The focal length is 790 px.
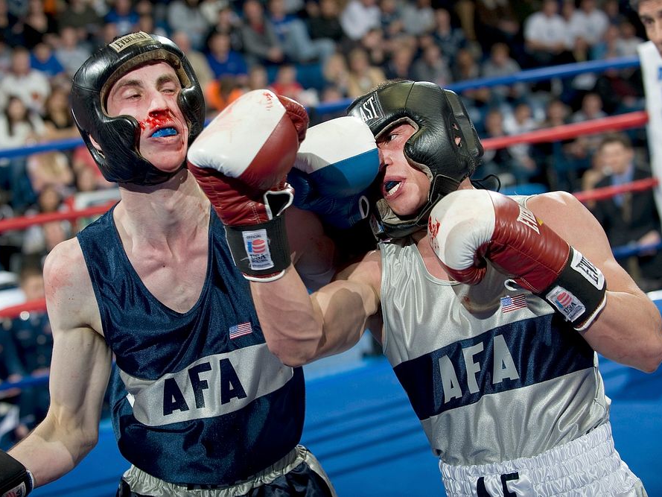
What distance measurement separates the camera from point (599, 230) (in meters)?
1.81

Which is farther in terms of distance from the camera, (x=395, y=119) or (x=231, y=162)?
(x=395, y=119)

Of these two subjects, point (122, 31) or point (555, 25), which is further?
point (555, 25)

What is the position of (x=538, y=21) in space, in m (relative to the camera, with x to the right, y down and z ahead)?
(2.59, -2.83, 9.91)

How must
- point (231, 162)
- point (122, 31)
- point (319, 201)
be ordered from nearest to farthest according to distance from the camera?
1. point (231, 162)
2. point (319, 201)
3. point (122, 31)

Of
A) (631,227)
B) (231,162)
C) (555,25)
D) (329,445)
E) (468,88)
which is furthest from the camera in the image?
(555,25)

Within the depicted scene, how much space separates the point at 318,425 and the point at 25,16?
618 centimetres

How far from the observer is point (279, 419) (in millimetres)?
1869

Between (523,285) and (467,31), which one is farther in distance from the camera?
(467,31)

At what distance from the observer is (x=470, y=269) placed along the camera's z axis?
5.30ft

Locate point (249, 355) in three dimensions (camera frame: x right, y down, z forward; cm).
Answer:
(-19, 25, 182)

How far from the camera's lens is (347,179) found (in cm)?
169

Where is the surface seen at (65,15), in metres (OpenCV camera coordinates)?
(-2.64, -2.32, 7.83)

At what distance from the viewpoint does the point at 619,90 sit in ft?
27.7

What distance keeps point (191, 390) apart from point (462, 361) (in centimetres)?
62

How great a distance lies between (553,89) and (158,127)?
7924mm

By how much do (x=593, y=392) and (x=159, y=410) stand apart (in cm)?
100

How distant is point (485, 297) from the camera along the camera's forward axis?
179 cm

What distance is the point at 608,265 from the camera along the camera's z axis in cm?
177

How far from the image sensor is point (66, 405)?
6.17 feet

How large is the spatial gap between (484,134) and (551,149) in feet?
3.54

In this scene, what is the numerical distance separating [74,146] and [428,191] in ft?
7.67

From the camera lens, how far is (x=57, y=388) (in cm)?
187
